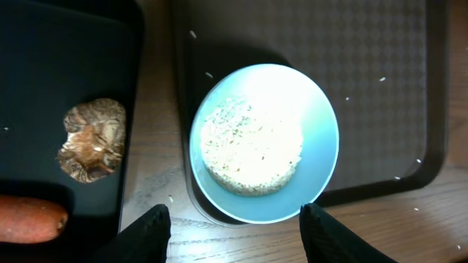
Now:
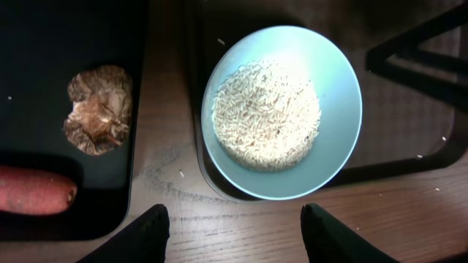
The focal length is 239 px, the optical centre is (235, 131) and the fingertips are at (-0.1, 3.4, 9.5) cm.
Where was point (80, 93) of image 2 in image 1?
[76, 125]
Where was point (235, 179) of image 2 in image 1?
[221, 204]
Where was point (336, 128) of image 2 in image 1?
[316, 153]
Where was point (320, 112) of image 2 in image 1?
[302, 139]
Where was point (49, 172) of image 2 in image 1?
[41, 200]
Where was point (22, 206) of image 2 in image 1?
[12, 235]
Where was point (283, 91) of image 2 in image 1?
[267, 120]
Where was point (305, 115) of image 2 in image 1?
[288, 142]
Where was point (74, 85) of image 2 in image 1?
[70, 117]
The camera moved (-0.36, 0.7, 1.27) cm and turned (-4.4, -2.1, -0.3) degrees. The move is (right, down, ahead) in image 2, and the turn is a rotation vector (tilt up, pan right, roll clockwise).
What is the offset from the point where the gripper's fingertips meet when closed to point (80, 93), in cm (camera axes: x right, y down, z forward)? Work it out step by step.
Same point in image 1: (76, 125)
Lens distortion: small
Without the rotation = (76, 125) rotated by (4.4, 2.1, 0.3) degrees = (88, 106)
Shift in y = 106 - 93 = 13 px
Pixels from centre = 106 - 131 = -25 px
Depth = (focal length * move down - pixels from centre * move ahead) / shift = (239 * 0.7 - (-25) * 1.27) / 13 = (167.3 - (-31.75)) / 13 = 199.05 / 13 = 15.3 cm
Right of the camera ≈ -10.1 cm
Down from the camera ≈ -2.5 cm
Offset = (right, down, depth) - fingertips = (-10.1, -2.5, 15.3) - (-0.1, 3.4, 9.5) = (-10.0, -5.9, 5.8) cm
Is that point where the fingertips would close? no
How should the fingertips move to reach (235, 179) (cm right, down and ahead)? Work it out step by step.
Same point in image 1: (221, 204)
Lens distortion: small
Without the rotation = (221, 204) rotated by (4.4, 2.1, 0.3) degrees = (230, 184)
Shift in x = 230 - 235 = -5 px, too small to triangulate
Depth ≈ 16.7 cm
Right of the camera = (x - centre x) * depth / focal length = (235 - 235) * 16.7 / 239 = 0.0 cm
Down from the camera = (y - centre y) * depth / focal length = (179 - 131) * 16.7 / 239 = 3.4 cm
Offset = (right, down, depth) - fingertips = (0.0, 3.4, 16.7) - (-0.1, 3.4, 9.5) = (0.1, 0.0, 7.2) cm
Is that point where the fingertips would close? no
